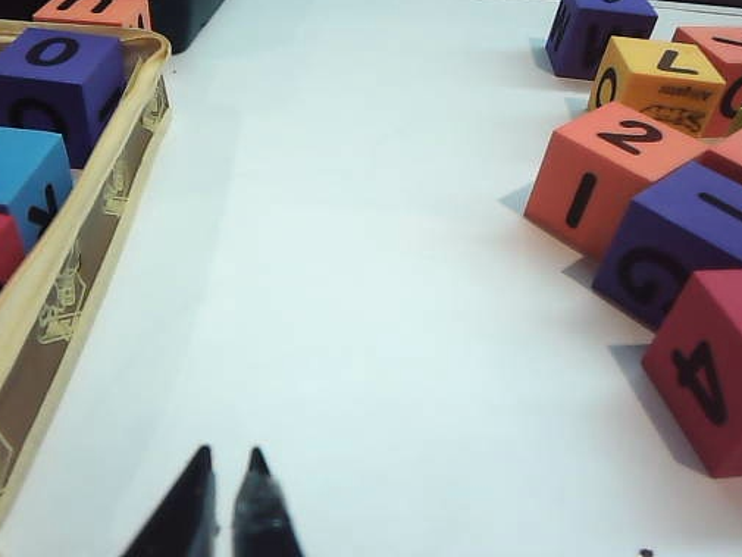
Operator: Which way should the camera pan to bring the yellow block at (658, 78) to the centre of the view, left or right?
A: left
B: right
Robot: B: right
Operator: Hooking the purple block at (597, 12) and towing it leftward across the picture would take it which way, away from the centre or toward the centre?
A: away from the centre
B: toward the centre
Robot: B: toward the centre
